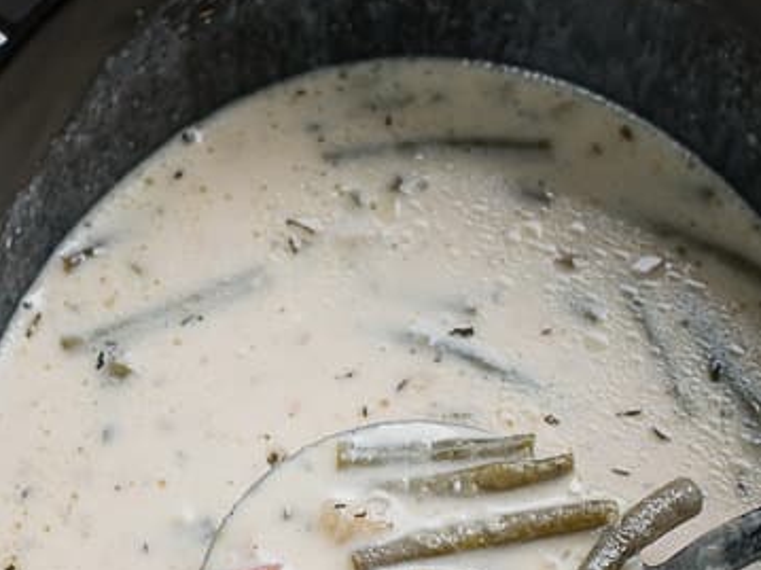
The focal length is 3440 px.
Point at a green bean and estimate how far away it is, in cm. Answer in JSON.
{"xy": [488, 532], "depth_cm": 65.8}
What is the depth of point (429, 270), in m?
0.71
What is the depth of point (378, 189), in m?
0.72
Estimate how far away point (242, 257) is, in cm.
71.1
